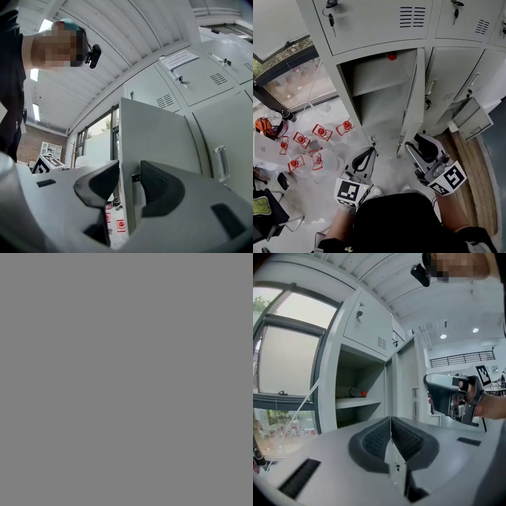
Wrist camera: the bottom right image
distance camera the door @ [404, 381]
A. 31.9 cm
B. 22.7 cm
B. 22.7 cm
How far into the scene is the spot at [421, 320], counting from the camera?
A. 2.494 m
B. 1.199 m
B. 1.199 m
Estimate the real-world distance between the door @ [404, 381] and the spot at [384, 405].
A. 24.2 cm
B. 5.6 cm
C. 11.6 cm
A. 24.2 cm
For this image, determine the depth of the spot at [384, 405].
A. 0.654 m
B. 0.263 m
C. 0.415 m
C. 0.415 m
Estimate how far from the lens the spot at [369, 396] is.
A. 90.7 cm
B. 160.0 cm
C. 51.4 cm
C. 51.4 cm
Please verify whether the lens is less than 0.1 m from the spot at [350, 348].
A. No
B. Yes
A. No
